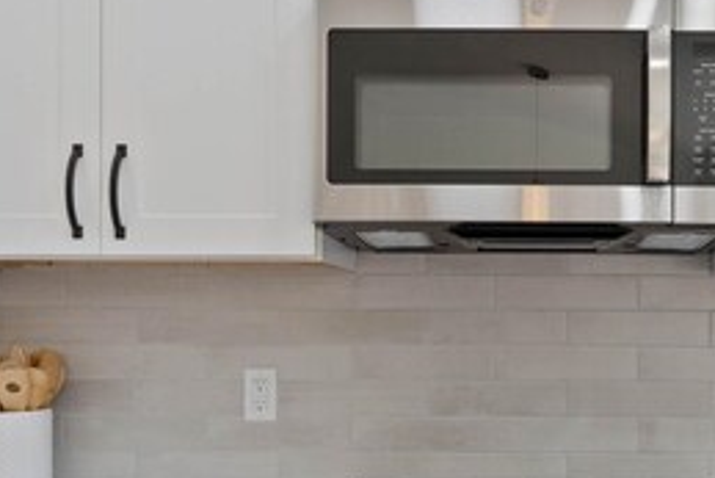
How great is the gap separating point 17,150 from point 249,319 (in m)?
0.53

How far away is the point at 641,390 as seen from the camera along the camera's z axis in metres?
1.86

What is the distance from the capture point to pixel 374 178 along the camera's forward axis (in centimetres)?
158

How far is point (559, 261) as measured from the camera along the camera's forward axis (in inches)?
75.2

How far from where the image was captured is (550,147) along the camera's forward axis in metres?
1.54

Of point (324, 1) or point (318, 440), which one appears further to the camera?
point (318, 440)

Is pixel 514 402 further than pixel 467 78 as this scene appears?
Yes

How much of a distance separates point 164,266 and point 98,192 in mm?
349

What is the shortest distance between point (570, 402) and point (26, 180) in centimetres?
108

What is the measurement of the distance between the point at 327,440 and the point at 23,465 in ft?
1.85

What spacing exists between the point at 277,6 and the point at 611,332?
884 millimetres

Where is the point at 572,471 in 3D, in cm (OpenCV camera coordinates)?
(44, 47, 187)

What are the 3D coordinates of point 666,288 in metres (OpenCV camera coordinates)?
(0.63, 0.10, 1.87)

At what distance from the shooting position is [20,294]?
6.88ft

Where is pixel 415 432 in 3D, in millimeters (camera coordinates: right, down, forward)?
(120, 398, 1932)

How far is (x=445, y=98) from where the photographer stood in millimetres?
1574

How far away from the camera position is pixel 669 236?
5.43 ft

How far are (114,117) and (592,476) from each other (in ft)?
3.67

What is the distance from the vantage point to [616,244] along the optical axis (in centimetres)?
180

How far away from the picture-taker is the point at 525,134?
1.55 m
